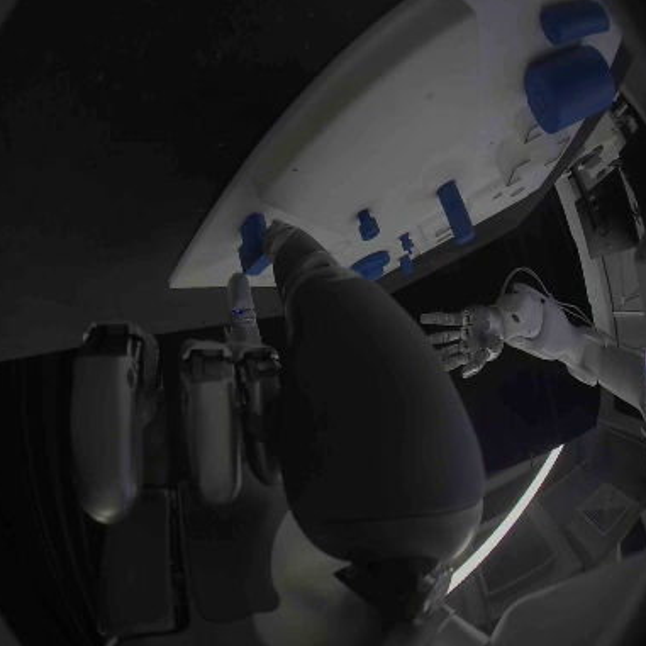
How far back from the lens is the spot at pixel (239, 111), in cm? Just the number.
7.7
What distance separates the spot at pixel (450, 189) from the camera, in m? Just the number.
0.148
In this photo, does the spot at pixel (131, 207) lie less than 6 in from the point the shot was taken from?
yes
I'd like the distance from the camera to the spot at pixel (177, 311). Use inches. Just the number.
8.8
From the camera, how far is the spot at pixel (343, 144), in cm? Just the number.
8.9
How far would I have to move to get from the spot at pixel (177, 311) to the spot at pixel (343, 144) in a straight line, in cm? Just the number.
22.6
